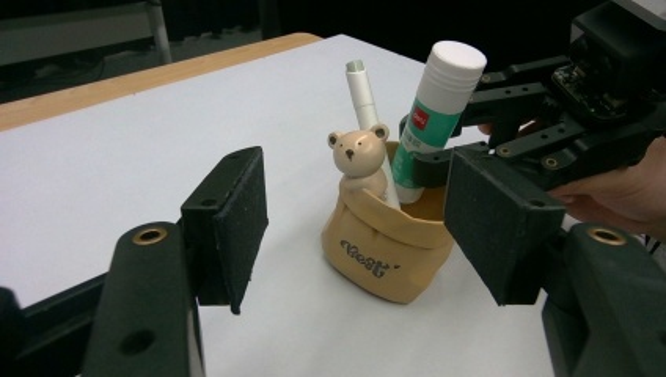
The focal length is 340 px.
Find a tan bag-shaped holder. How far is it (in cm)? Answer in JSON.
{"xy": [387, 245], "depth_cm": 18.9}
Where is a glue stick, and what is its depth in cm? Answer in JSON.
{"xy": [456, 62], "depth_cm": 15.5}
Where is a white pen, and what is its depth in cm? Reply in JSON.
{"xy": [357, 74], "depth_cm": 20.0}
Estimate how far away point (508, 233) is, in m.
0.077
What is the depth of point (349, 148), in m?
0.176
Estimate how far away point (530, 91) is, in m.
0.206
